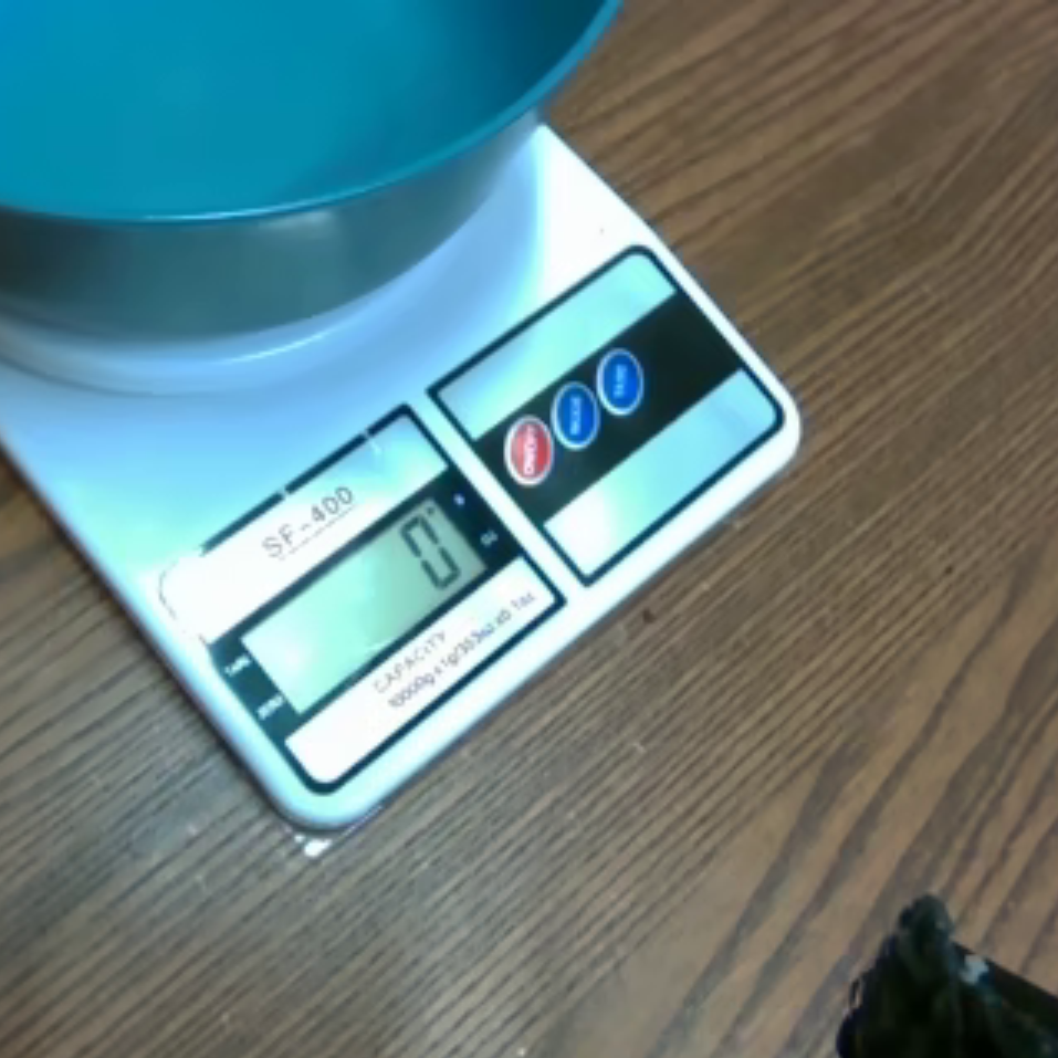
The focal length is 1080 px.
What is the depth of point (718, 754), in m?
0.238
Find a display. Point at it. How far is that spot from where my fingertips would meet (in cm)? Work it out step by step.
Where the fingertips would meet: pixel (360, 980), depth ~ 9.5 cm
Display: pixel (412, 565), depth ~ 22.7 cm
Forward = object depth - fingertip depth = 22.7 - 9.5 = 13.2 cm
Right of the fingertips ~ 1.0 cm
Down from the fingertips ~ -4.1 cm
Distance = sqrt(forward**2 + right**2 + down**2) = sqrt(13.2**2 + 1.0**2 + (-4.1)**2) = 13.9 cm
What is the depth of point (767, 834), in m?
0.233
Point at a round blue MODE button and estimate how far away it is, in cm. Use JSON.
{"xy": [575, 412], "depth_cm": 24.2}
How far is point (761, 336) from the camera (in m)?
0.275
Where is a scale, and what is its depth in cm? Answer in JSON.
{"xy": [369, 495], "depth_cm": 22.9}
